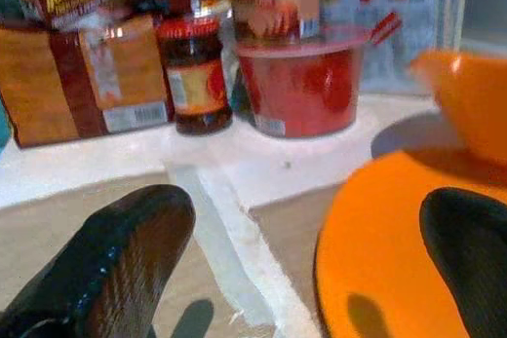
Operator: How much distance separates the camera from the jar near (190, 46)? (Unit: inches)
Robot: 14.7 inches
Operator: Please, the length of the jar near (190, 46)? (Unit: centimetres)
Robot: 11.2 centimetres
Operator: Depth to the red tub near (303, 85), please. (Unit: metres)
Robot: 0.351 metres
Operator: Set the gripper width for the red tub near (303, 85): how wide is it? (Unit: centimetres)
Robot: 10.7 centimetres
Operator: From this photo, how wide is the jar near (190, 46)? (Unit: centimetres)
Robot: 5.2 centimetres
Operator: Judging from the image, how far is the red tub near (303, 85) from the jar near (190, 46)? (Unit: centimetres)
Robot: 11.5 centimetres
